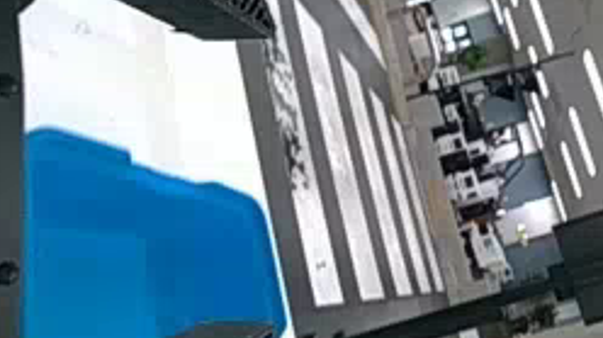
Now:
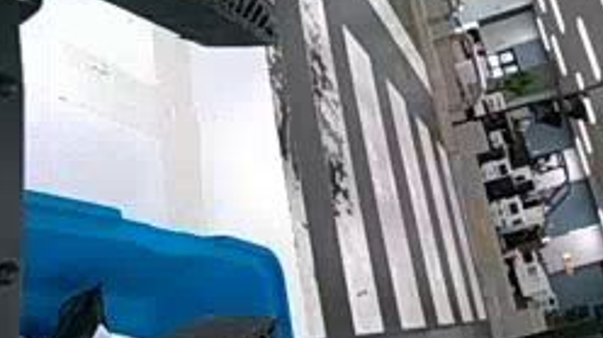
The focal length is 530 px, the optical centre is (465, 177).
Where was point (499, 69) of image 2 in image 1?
[453, 43]
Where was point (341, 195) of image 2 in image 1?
[297, 169]
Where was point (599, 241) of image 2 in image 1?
[552, 214]
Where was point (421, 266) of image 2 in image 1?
[379, 238]
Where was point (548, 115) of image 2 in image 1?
[501, 89]
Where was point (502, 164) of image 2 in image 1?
[456, 137]
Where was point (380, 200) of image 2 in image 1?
[336, 173]
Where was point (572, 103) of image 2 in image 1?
[525, 76]
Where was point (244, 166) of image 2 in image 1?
[217, 126]
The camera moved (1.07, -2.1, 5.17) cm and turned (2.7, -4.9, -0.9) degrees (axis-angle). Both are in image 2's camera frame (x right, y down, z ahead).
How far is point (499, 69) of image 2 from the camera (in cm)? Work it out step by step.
In image 1: (453, 43)
Lens distortion: small
With the camera's turn undone = (453, 43) rotated by (-2.7, 4.9, 0.9) degrees = (500, 69)
Shift in x = 500 − 499 = 1 px, too small to triangulate
Depth by eye ≈ 767.6 cm
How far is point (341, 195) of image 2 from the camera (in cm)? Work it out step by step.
In image 1: (297, 169)
Lens distortion: small
With the camera's turn undone = (297, 169) rotated by (-2.7, 4.9, 0.9) degrees = (346, 192)
Shift in x = 346 − 341 = 5 px, too small to triangulate
Depth by eye ≈ 294.8 cm
